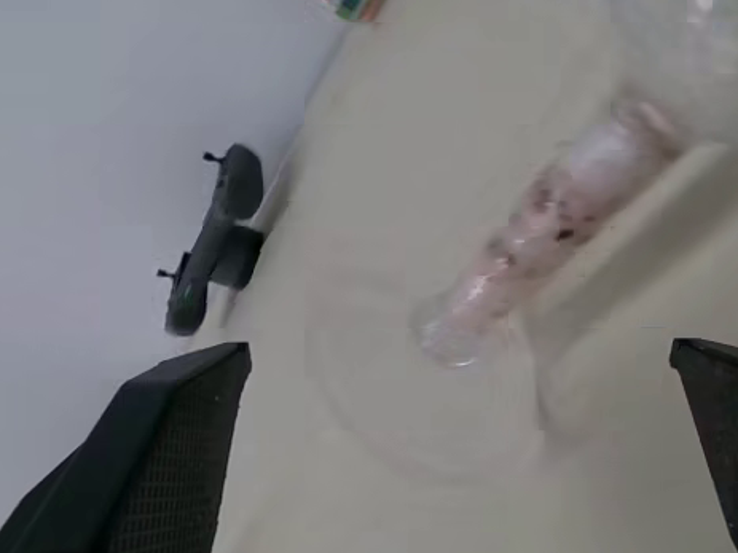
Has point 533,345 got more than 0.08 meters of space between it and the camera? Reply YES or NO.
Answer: YES
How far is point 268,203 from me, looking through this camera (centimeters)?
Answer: 65 centimeters
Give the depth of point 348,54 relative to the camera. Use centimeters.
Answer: 53 centimeters
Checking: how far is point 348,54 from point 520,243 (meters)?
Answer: 0.44 meters
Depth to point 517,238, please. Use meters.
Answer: 0.13 meters
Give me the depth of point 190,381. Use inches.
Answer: 3 inches
